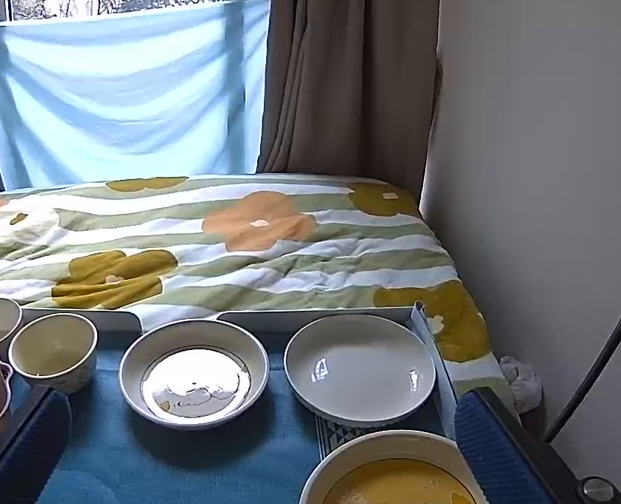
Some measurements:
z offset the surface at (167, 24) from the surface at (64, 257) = 38 centimetres.
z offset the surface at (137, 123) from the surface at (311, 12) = 29 centimetres.
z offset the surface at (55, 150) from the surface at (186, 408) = 106 centimetres.
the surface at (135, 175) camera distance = 162 centimetres.
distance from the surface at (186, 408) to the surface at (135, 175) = 135 centimetres.
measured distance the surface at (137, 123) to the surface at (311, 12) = 75 centimetres.
